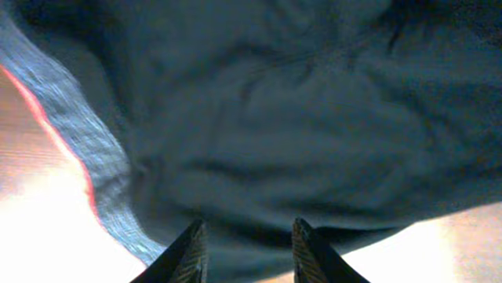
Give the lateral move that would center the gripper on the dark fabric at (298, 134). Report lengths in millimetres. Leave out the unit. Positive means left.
-38

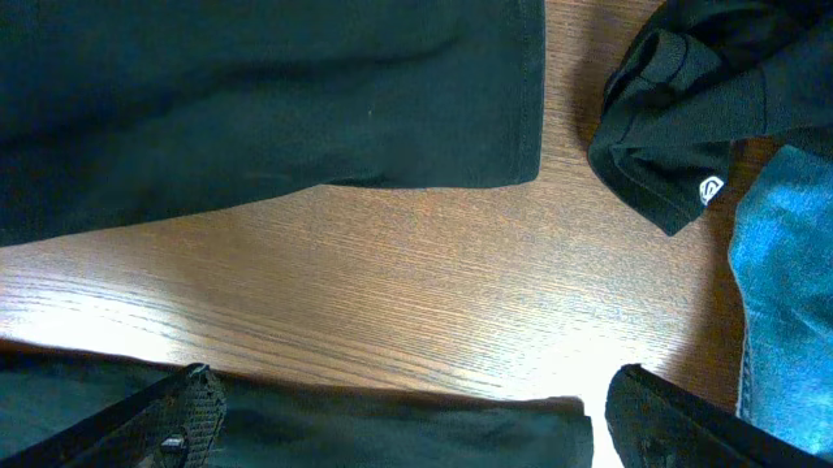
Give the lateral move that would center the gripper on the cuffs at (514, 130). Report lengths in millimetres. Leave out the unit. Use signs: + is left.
-59

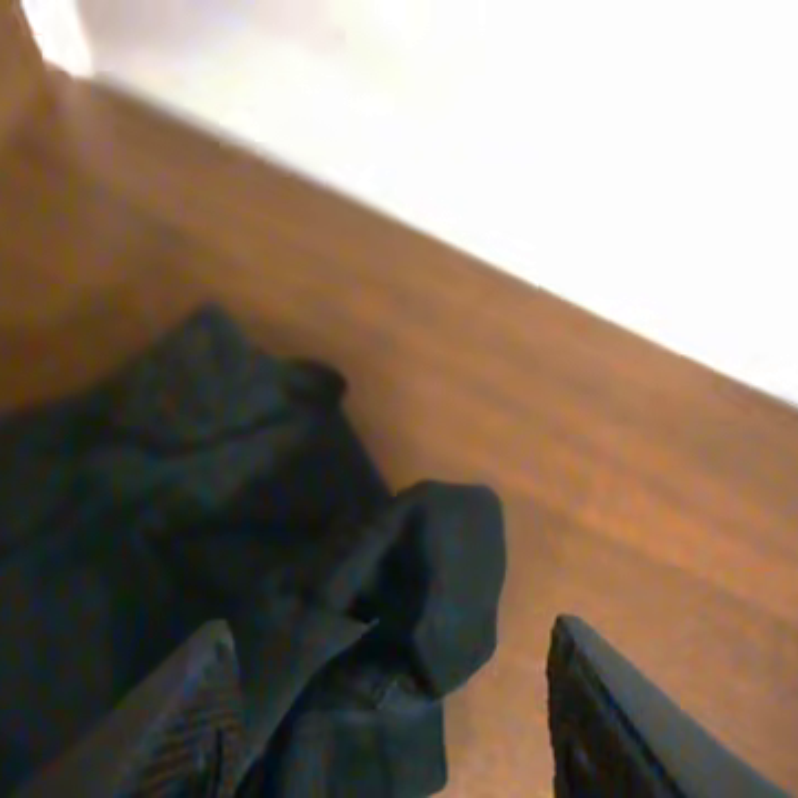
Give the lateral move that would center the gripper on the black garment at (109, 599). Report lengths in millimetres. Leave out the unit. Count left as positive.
+141

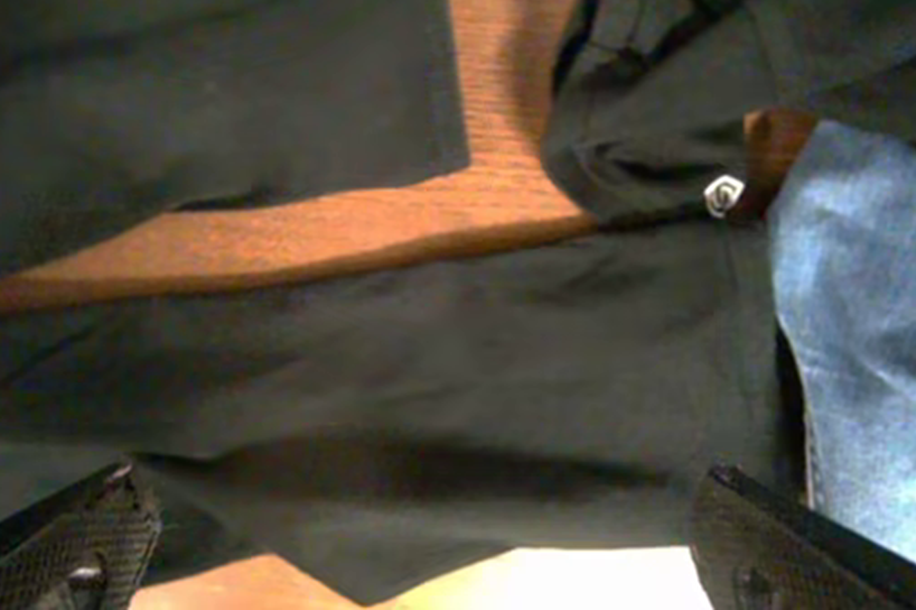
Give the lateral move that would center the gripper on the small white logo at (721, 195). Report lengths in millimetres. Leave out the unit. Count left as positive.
-122

